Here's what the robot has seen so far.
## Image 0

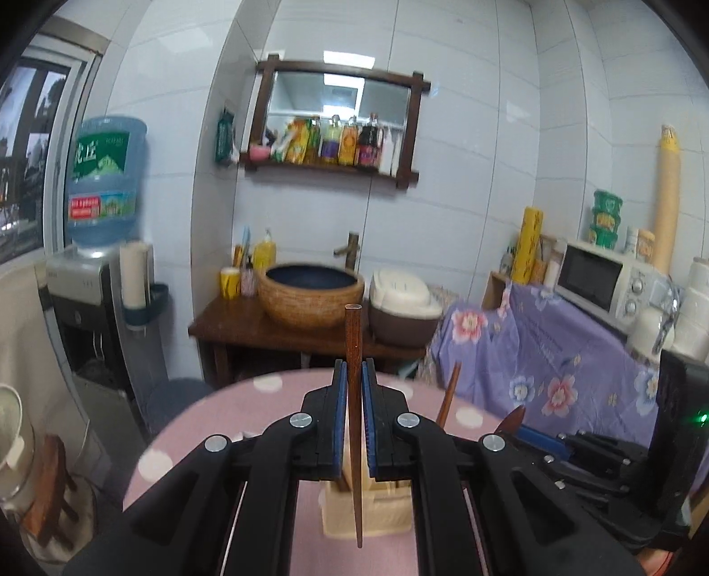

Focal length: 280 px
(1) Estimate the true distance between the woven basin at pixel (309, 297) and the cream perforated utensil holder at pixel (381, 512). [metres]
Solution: Around 0.639 m.
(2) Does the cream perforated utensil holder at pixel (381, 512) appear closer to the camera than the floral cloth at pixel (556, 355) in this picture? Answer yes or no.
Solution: Yes.
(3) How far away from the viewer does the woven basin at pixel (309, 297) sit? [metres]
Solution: Around 0.814 m.
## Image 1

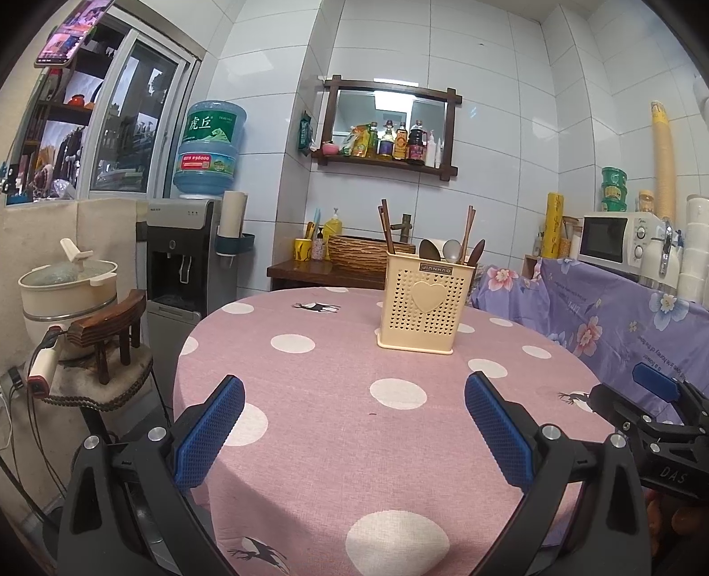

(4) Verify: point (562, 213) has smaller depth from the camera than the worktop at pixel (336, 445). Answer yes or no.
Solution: No.
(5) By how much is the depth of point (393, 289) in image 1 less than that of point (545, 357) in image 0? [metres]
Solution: 0.408 m.
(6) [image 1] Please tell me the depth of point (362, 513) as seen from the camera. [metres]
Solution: Around 0.147 m.
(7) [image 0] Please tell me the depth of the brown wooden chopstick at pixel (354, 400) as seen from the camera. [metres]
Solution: Around 0.115 m.
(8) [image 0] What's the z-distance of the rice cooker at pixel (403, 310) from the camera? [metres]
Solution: Around 0.793 m.
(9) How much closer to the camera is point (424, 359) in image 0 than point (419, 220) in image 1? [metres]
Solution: 0.538 m.
